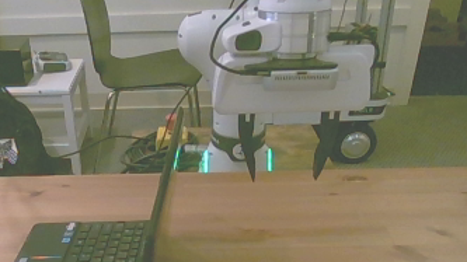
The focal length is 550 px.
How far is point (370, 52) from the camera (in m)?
0.683
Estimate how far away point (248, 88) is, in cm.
69.4
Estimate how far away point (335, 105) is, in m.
0.701
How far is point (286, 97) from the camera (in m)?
0.698
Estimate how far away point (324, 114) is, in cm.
71.3
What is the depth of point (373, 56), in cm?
68.6
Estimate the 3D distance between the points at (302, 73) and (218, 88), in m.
0.106
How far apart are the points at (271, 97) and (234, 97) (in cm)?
4.6
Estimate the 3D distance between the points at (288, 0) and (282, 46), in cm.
5.1
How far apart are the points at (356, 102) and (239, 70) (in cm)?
15.6
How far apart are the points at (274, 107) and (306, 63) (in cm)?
6.6
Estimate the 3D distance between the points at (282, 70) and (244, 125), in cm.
8.3
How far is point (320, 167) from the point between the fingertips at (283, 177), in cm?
5.1
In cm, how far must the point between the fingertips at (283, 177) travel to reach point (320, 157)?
5.6
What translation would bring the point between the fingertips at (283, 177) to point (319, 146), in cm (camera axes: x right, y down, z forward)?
3.9, -3.9, -3.3
